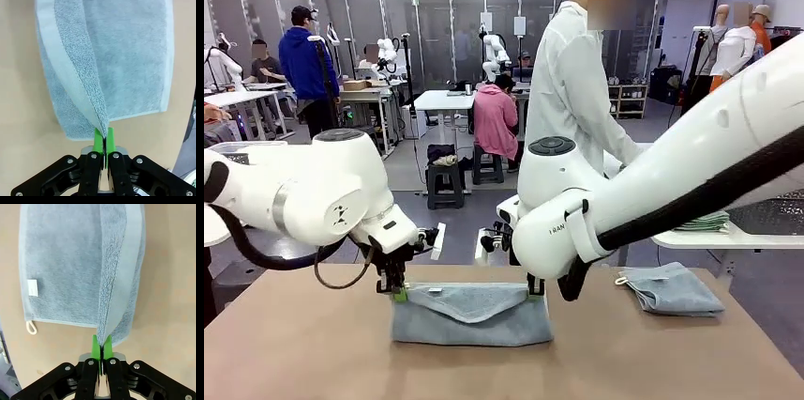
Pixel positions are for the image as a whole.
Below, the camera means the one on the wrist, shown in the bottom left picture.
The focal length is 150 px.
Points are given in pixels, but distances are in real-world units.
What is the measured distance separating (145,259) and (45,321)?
8.51 inches

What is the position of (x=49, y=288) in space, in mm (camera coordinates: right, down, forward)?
(-88, -25, 257)

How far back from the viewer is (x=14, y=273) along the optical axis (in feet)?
0.875

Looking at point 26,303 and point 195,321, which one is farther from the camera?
point 26,303

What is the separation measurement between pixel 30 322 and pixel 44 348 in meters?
0.063

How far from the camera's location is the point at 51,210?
8.50 inches

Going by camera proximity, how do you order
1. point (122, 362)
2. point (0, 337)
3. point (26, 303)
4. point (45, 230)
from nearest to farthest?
point (122, 362), point (45, 230), point (26, 303), point (0, 337)

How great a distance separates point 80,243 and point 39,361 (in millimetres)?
279

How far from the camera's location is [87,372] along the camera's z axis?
9.1 cm

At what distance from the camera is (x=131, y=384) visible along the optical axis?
0.097 metres

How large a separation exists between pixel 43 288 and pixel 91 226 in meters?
0.137

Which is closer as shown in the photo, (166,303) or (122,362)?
(122,362)

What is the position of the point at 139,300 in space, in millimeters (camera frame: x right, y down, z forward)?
(67, -3, 231)

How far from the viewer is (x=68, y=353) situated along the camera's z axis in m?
0.290

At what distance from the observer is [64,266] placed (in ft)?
0.786

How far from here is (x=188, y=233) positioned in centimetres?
18.4

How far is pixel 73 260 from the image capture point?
0.766 feet
